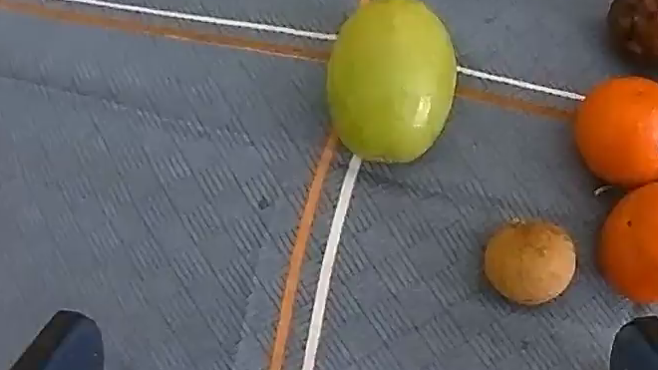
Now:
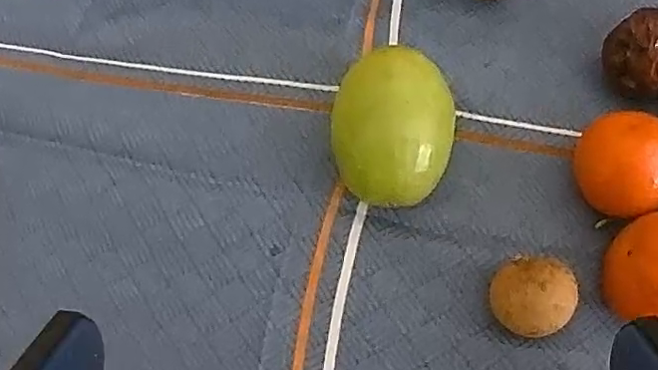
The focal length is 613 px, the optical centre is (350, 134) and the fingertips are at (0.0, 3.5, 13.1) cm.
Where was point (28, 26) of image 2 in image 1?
out of view
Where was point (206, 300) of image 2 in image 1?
[189, 252]
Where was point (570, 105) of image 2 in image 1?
[573, 66]
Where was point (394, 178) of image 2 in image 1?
[390, 132]
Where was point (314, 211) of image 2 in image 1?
[305, 164]
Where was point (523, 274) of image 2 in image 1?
[520, 239]
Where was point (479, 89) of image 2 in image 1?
[480, 45]
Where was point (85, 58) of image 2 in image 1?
out of view
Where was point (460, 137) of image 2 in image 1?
[459, 93]
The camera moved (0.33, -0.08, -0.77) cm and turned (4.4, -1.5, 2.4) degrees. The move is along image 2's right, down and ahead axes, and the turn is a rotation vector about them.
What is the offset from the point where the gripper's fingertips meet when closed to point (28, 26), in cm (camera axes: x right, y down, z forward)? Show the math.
Same point in image 1: out of view, so can't triangulate
Depth ~ 24.9 cm
Right of the camera ~ -14.7 cm
Down from the camera ~ -4.9 cm
From the fingertips = (right, down, depth) - fingertips = (-14.7, -4.9, 24.9) - (0.0, 3.5, 13.1) = (-14.7, -8.4, 11.8) cm
Between the fingers? no
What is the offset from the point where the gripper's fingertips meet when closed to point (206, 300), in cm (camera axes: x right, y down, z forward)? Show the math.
Same point in image 1: (189, 252)
Lens distortion: small
With the camera's turn undone = (189, 252) rotated by (-4.4, 1.5, -2.4) degrees = (209, 307)
Shift in y = 307 - 300 = 7 px, too small to triangulate
Depth ~ 19.3 cm
Right of the camera ~ -4.7 cm
Down from the camera ~ 5.5 cm
From the fingertips = (right, down, depth) - fingertips = (-4.7, 5.5, 19.3) - (0.0, 3.5, 13.1) = (-4.7, 2.0, 6.2) cm
Between the fingers? no
